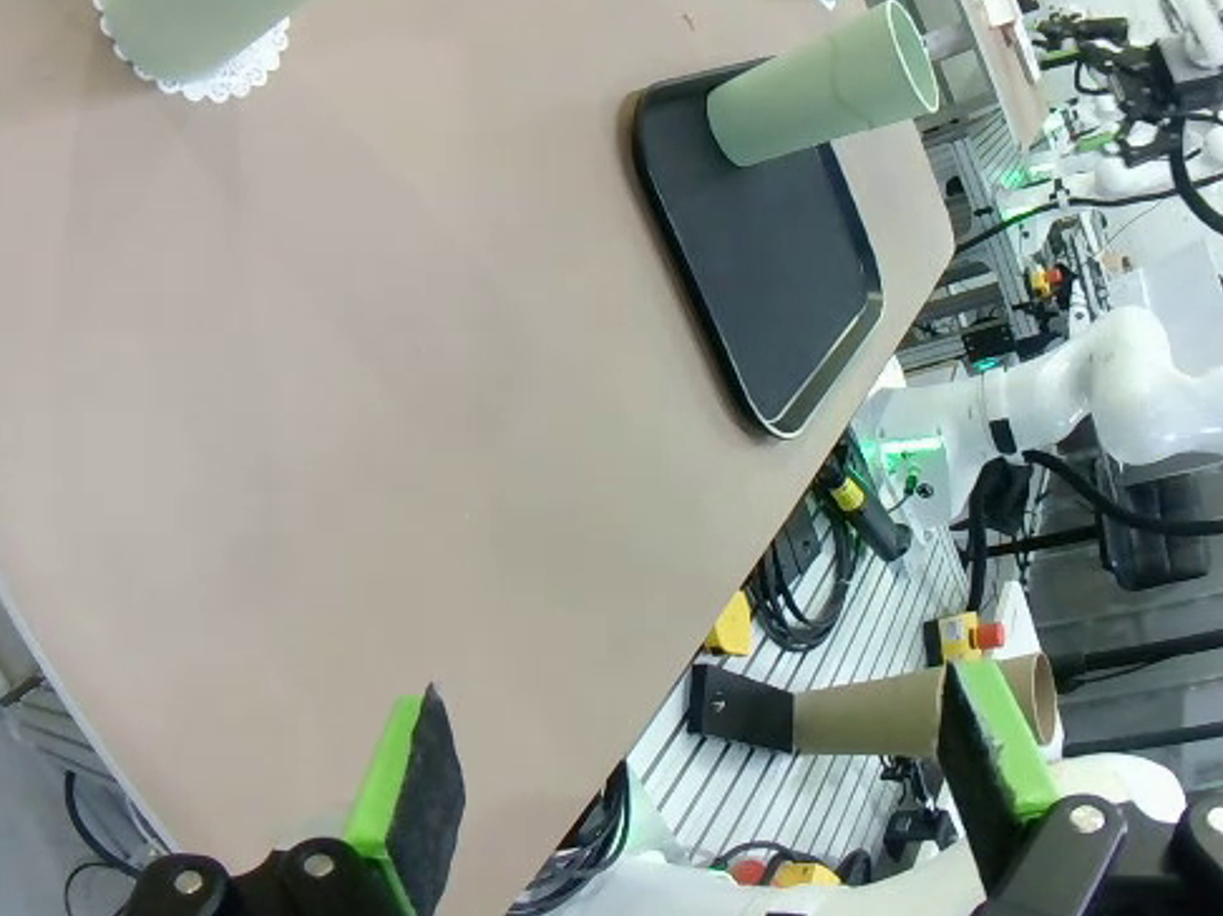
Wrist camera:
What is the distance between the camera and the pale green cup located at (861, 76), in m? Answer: 0.582 m
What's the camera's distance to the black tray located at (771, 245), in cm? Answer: 70.8 cm
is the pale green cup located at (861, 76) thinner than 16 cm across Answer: Yes
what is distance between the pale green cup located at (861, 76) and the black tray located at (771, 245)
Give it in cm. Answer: 16.8 cm
